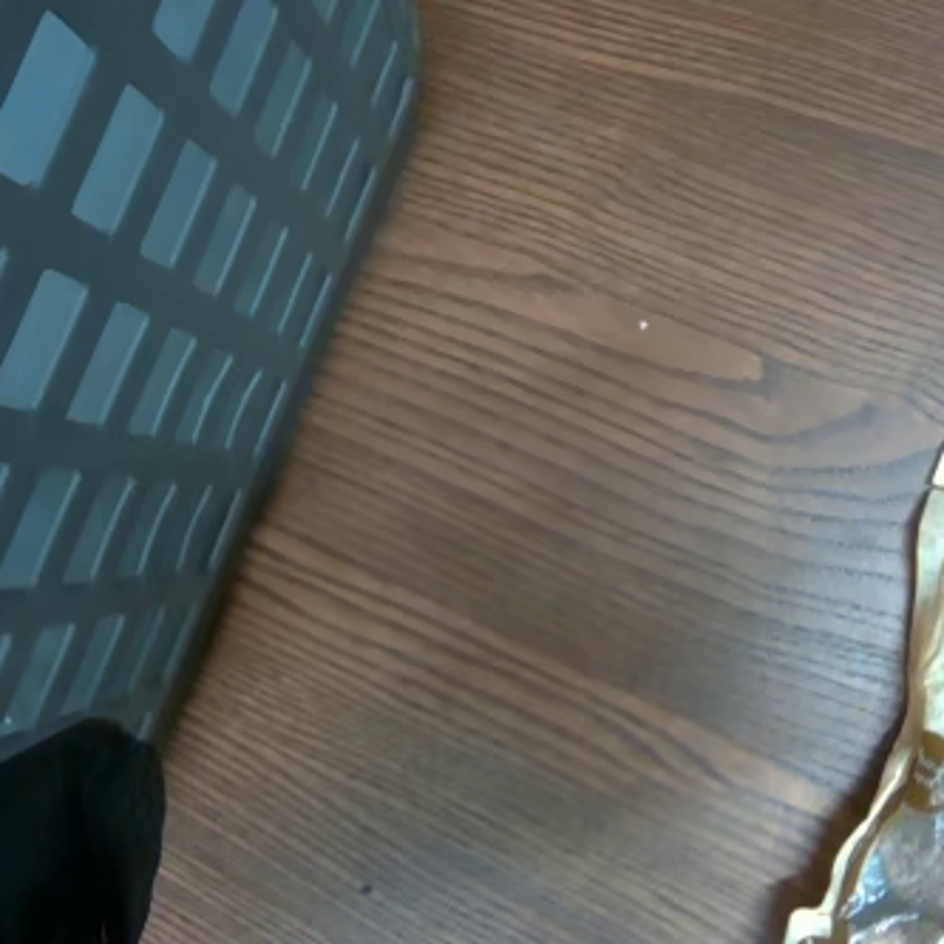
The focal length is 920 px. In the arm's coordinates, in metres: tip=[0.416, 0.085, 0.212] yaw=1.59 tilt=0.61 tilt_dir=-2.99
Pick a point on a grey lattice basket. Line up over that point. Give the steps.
Grey lattice basket: at (38, 143)
Going straight down, the gripper lands at: (643, 648)
Gap right in the image ≈ -0.093 m
Gap up in the image ≈ 0.091 m
Image right, in the arm's axes = (cos(yaw), sin(yaw)) = (cos(1.59), sin(1.59)) = (-0.019, 1.000)
Image up, in the arm's axes = (-sin(yaw), cos(yaw)) = (-1.000, -0.019)
Move = gap right × image right + gap up × image up = -0.093 × (-0.019, 1.000) + 0.091 × (-1.000, -0.019) = (-0.089, -0.095) m
Target = tip + move = (0.416, 0.085) + (-0.089, -0.095) = (0.327, -0.010) m
Distance to move = √((-0.089)² + (-0.095)²) = 0.130 m
Already lined up (within 0.02 m)? 0.130 ≥ 0.02, so no
